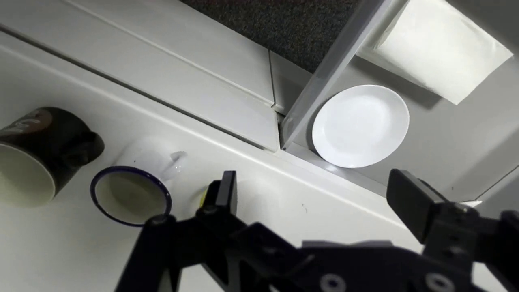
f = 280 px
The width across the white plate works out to 19 cm.
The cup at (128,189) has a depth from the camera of 38 cm.
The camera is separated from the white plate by 57 cm.
